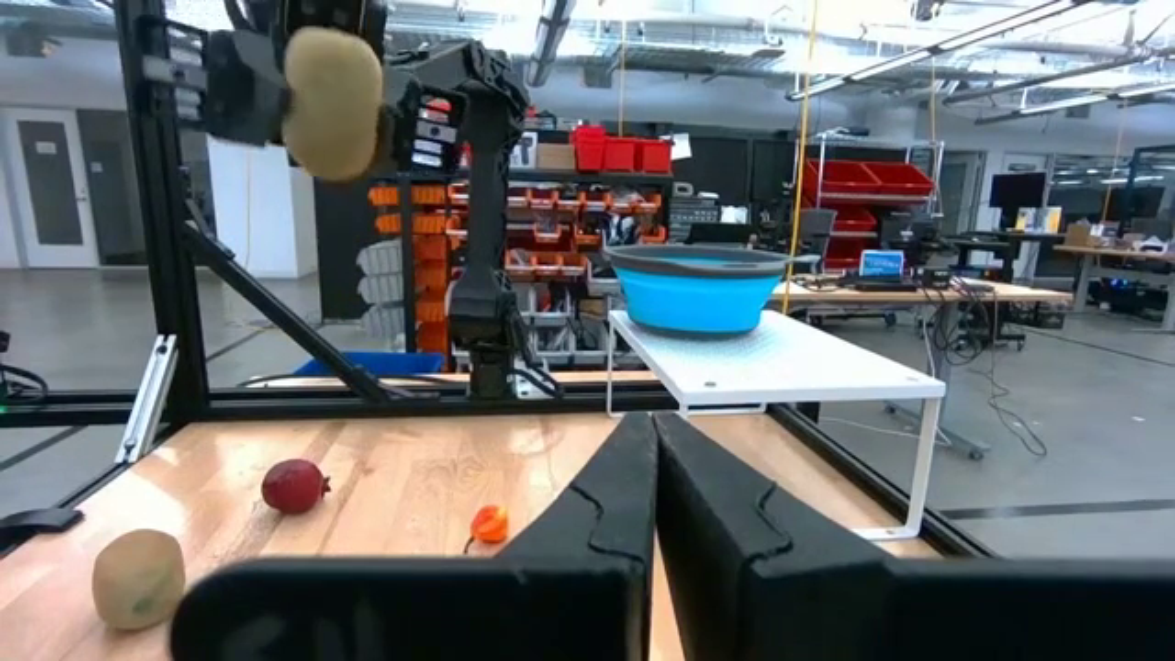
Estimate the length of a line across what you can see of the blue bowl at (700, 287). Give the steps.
True size ~ 14.4 cm
Edges: (623, 287), (770, 292)
Apparent size = sqrt((770 - 623)**2 + (292 - 287)**2) = 147 px
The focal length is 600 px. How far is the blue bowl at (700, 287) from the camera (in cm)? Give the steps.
Depth = focal length * true size / apparent size = 600 * 14.4 / 147 = 58.8 cm
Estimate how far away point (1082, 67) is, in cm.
483.8
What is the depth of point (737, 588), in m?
0.06
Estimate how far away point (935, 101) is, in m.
5.01
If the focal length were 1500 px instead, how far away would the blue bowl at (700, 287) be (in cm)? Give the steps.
Depth = focal length * true size / apparent size = 1500 * 14.4 / 147 = 146.9 cm
